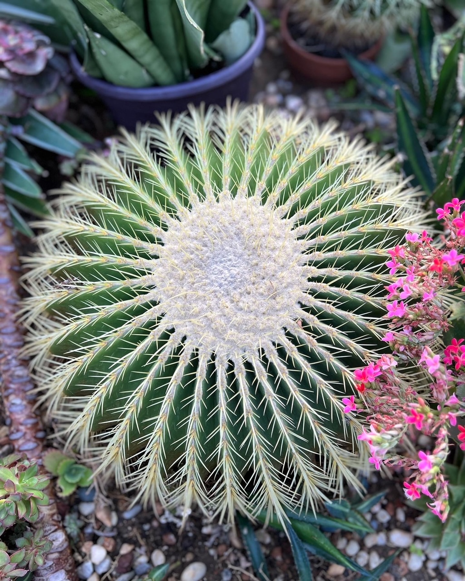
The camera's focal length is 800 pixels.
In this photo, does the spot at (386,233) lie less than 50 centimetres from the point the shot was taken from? Nope
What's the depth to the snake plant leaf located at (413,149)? 119.2 centimetres
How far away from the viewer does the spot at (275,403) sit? 89.3 centimetres
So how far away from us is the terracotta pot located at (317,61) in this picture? 140.7 centimetres
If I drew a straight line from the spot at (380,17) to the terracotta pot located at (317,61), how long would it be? 13.3 centimetres
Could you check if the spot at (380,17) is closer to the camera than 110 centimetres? Nope
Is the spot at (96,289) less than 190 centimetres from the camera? Yep
